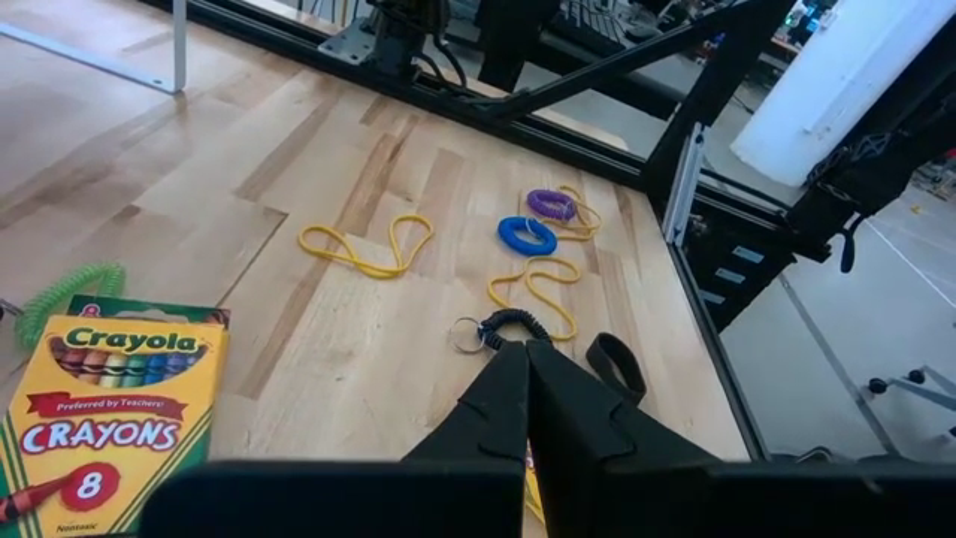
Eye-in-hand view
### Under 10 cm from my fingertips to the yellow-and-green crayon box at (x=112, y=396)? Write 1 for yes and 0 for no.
0

